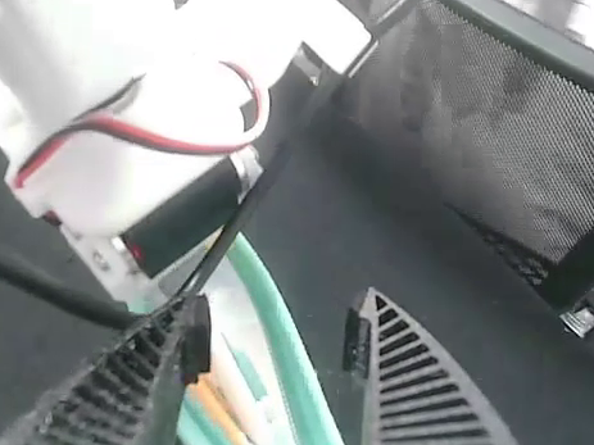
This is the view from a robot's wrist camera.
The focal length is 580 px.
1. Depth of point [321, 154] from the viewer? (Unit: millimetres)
516 millimetres
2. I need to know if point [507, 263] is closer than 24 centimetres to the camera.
No
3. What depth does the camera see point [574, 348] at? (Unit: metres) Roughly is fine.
0.44 metres
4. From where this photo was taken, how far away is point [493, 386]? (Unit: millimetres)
402 millimetres
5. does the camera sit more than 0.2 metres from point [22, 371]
Yes
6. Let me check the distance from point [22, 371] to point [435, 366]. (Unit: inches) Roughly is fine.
11 inches
